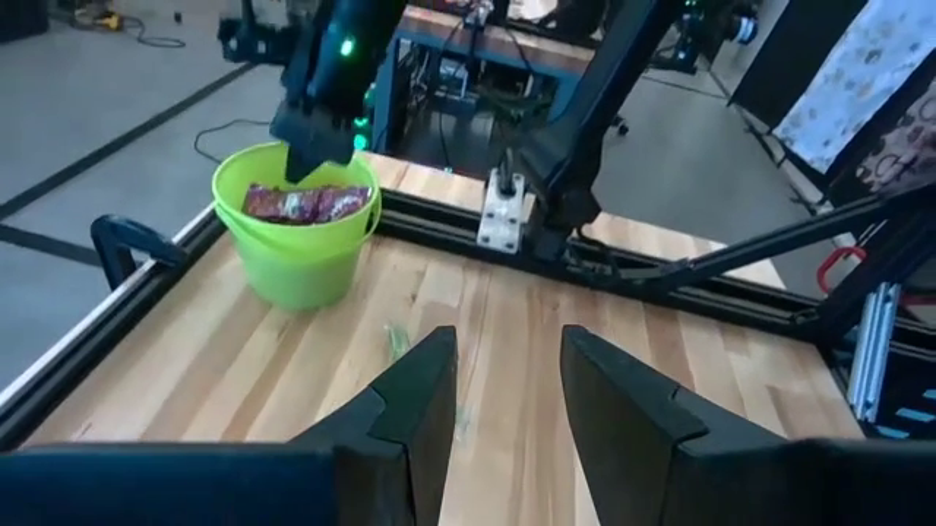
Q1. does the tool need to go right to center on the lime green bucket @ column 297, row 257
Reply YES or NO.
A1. NO

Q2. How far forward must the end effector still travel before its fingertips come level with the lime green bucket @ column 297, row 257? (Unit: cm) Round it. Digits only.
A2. 29

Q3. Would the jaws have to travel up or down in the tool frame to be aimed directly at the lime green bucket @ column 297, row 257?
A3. down

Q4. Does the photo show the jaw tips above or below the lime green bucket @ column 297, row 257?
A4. below

